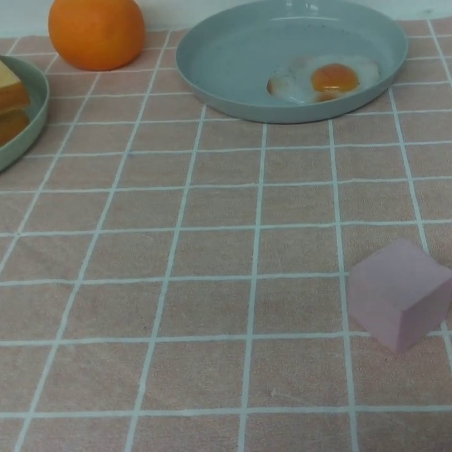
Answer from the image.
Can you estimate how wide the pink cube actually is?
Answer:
2.0in
